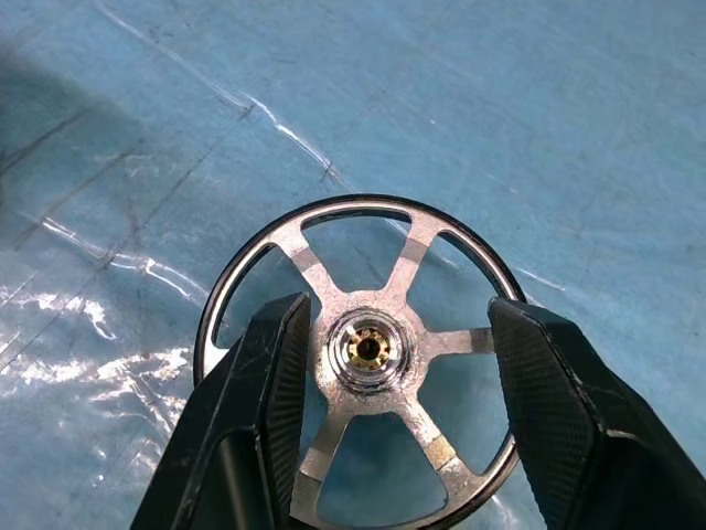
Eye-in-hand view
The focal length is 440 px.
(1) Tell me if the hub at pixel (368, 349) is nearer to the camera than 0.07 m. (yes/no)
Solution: no
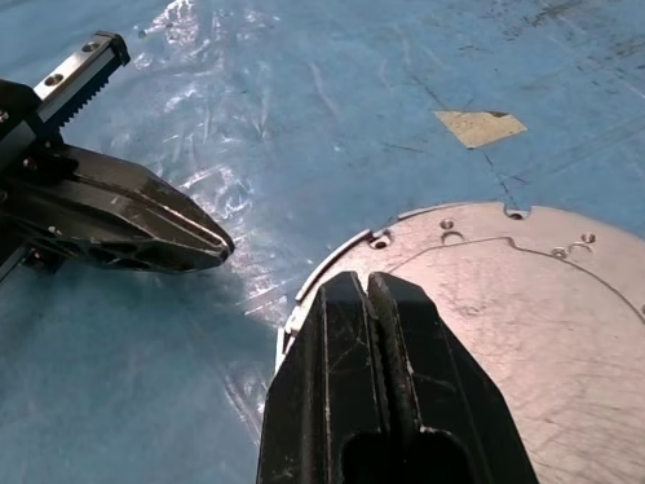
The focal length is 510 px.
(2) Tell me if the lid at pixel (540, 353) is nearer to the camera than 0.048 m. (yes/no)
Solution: no
